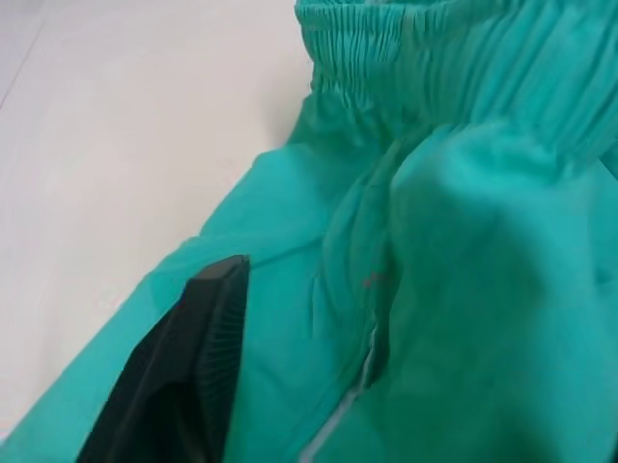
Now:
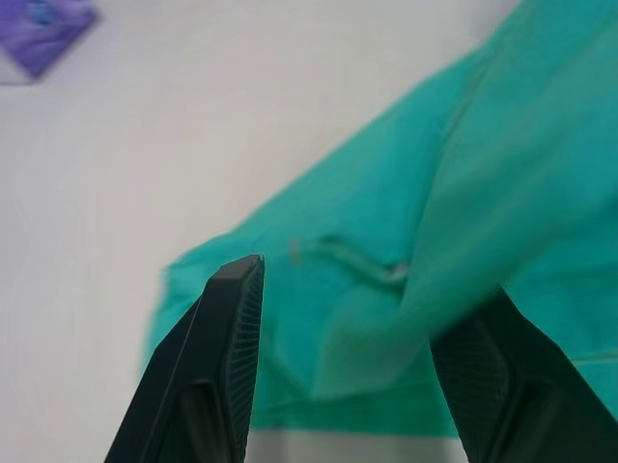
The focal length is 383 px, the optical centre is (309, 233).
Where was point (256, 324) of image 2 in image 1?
on the gripper
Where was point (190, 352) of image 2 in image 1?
on the gripper
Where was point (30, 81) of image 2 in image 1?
out of view
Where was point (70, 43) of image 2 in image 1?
out of view
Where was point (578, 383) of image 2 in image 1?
on the gripper
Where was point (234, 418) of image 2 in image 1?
on the gripper
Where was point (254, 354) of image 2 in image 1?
on the gripper
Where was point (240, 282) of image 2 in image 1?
on the gripper
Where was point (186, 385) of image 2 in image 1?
on the gripper
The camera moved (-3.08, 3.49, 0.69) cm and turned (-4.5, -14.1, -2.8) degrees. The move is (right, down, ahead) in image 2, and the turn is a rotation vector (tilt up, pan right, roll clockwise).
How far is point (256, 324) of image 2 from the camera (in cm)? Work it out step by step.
In image 1: it moves with the camera, so can't triangulate
Depth: about 9.0 cm
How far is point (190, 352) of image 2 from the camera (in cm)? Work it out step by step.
In image 1: it moves with the camera, so can't triangulate
Depth: about 6.5 cm
